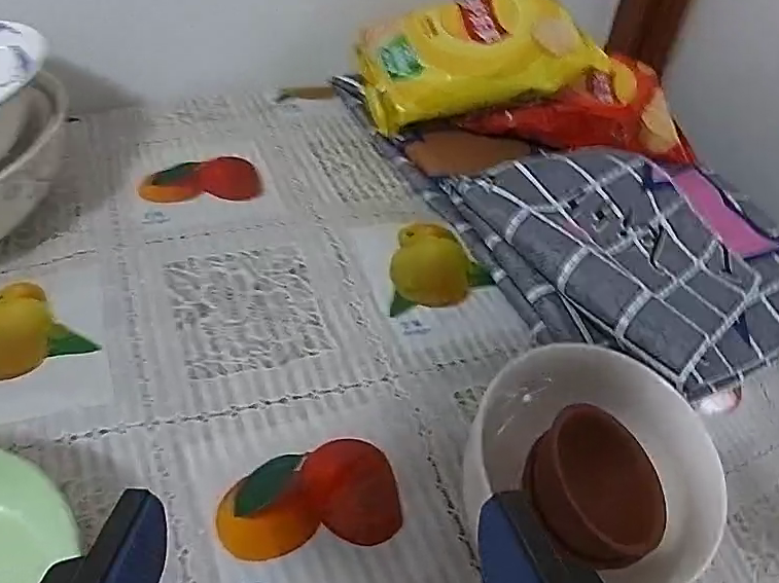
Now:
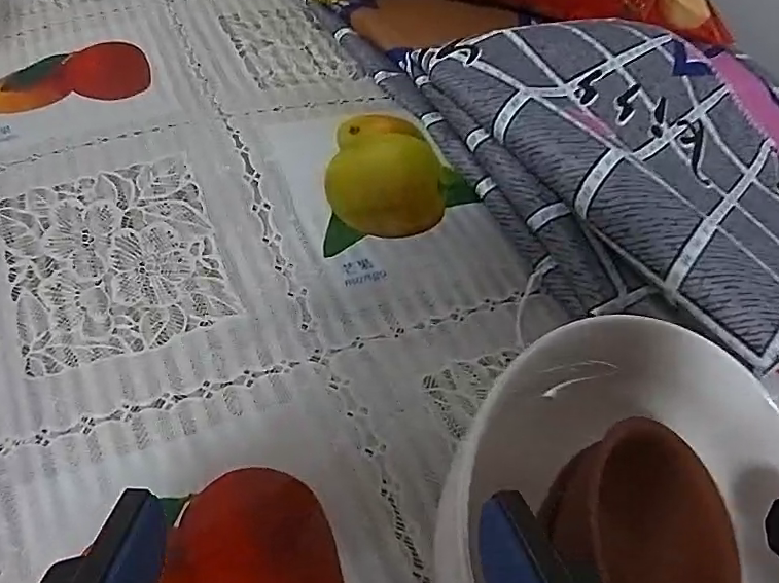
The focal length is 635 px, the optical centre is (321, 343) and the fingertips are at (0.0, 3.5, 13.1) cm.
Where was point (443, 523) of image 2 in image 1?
[466, 480]
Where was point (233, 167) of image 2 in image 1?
[327, 254]
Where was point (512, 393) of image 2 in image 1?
[502, 392]
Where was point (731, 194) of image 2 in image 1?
[680, 278]
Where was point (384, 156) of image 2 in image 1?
[429, 252]
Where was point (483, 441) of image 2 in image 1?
[485, 425]
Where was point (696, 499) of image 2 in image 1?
[630, 462]
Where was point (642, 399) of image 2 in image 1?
[592, 398]
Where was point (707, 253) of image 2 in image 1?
[646, 313]
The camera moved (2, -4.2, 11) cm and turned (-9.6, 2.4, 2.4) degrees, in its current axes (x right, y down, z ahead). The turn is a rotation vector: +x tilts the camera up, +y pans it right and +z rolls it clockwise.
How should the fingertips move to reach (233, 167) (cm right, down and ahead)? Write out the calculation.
In image 1: (327, 254)
Lens distortion: small
With the camera's turn undone = (327, 254) rotated by (9.6, -2.4, -2.4) degrees = (294, 142)
Disparity in x = 294 - 233 = 61 px
Pixels from centre = 294 - 321 = -27 px
Depth = (focal length * move right - pixels from centre * move ahead) / disparity = (635 * 2 - (-27) * 11) / 61 = (1270 - (-297)) / 61 = 1567 / 61 = 25.7 cm
Right of the camera ~ -3.7 cm
Down from the camera ~ -7.4 cm
From the fingertips = (right, down, depth) - fingertips = (-3.7, -7.4, 25.7) - (0.0, 3.5, 13.1) = (-3.7, -10.9, 12.6) cm
Would closing now pinch that exact spot? no
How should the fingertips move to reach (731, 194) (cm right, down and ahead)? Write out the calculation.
In image 1: (680, 278)
Lens distortion: too large to triangulate
Depth by eye ~ 24.6 cm
Right of the camera ~ 19.2 cm
Down from the camera ~ -6.9 cm
From the fingertips = (right, down, depth) - fingertips = (19.2, -6.9, 24.6) - (0.0, 3.5, 13.1) = (19.2, -10.4, 11.5) cm
Would closing now pinch that exact spot? no
